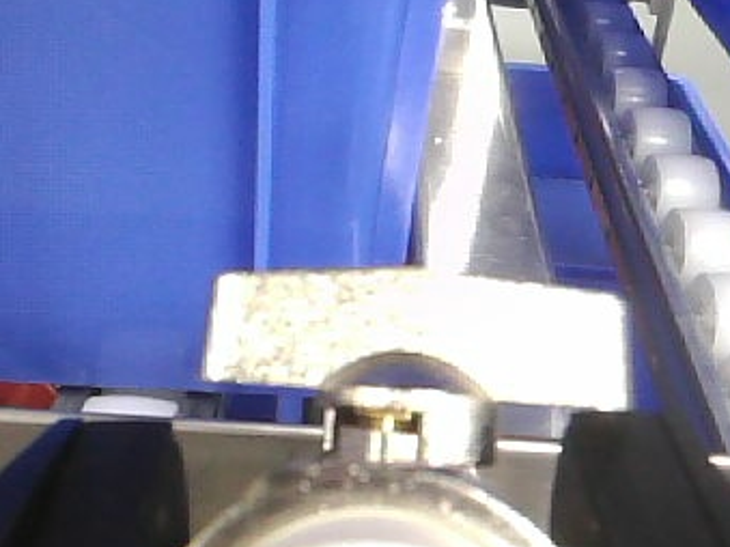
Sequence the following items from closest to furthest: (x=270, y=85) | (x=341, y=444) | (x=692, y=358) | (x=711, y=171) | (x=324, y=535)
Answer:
(x=324, y=535) → (x=341, y=444) → (x=270, y=85) → (x=692, y=358) → (x=711, y=171)

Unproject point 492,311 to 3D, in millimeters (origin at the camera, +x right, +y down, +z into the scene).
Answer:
(14, 4, 121)

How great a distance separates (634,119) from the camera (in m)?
0.39

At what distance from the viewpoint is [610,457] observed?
0.10m

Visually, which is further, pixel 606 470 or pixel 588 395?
pixel 588 395

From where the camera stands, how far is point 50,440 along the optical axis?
101mm

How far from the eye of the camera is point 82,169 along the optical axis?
23.0 centimetres

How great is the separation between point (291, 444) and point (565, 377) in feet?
0.42

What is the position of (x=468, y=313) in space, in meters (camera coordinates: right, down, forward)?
(0.012, 0.004, 0.120)

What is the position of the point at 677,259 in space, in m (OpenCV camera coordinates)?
(0.100, -0.005, 0.340)

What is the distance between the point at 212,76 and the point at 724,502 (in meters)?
0.15

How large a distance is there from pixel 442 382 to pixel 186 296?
14.9 centimetres

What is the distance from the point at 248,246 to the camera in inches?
9.62

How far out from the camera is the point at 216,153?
0.23m

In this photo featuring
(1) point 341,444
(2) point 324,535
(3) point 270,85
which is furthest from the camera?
(3) point 270,85

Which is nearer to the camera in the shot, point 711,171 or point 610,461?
point 610,461

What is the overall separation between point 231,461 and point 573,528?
15.0 centimetres

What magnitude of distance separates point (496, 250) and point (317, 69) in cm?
10.4

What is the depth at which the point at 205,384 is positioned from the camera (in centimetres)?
28.7

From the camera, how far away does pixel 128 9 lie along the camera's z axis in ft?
0.68

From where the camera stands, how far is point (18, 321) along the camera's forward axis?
264 millimetres

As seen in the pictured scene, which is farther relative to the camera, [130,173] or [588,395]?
[130,173]

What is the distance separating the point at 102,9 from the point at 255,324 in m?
0.11
